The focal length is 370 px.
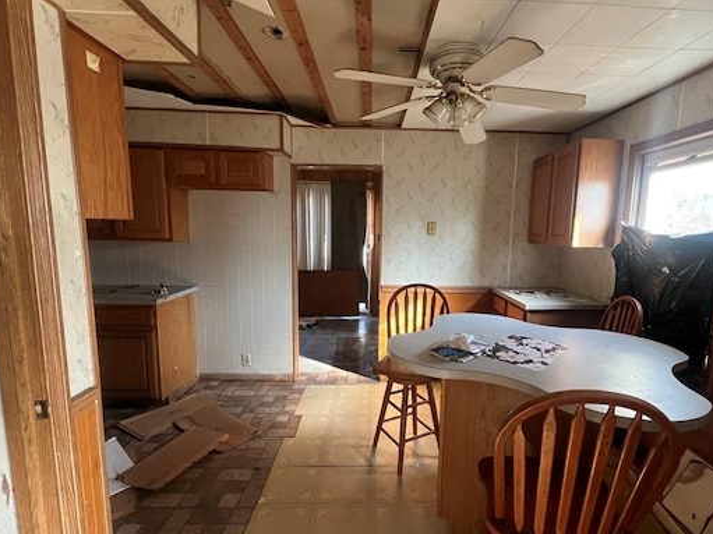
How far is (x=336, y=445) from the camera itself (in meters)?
2.45

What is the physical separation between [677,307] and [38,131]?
2.79 meters

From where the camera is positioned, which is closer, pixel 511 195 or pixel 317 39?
pixel 317 39

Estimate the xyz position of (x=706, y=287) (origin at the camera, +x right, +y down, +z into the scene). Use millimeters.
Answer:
(1817, 109, 1777)

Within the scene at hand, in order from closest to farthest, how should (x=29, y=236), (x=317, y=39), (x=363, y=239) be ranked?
1. (x=29, y=236)
2. (x=317, y=39)
3. (x=363, y=239)

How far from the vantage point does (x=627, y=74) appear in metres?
2.08

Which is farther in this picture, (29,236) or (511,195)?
(511,195)

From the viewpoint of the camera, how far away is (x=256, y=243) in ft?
11.4

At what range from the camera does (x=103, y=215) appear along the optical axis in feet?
4.81

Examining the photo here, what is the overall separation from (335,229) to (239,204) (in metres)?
2.94

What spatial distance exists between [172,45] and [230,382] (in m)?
2.89

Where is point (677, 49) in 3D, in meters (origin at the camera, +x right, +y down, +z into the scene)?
(1.59, -1.07, 1.74)

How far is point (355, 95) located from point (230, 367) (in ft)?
8.65

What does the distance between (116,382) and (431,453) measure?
2490mm

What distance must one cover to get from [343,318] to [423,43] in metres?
4.74

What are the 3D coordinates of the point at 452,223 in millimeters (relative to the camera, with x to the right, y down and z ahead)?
(956, -418, 3573)

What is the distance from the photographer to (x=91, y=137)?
1387mm

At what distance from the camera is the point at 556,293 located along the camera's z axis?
127 inches

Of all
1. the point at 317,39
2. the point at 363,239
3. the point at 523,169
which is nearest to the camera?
the point at 317,39

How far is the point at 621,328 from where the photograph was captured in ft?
6.76

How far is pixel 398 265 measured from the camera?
3639 mm

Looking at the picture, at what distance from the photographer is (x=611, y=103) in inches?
101
